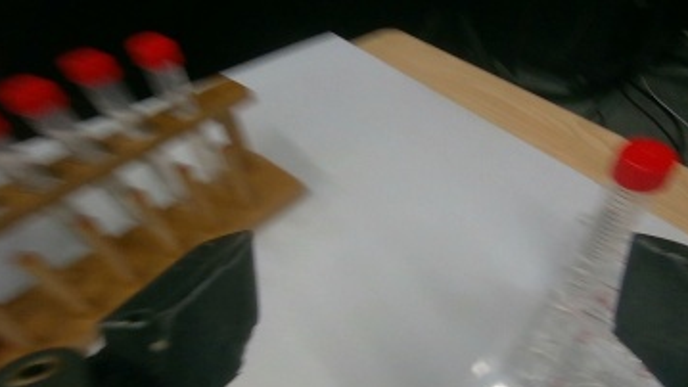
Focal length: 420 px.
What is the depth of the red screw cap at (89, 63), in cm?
23.8
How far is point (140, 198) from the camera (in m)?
0.24
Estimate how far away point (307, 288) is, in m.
0.28
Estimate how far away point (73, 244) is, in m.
0.32
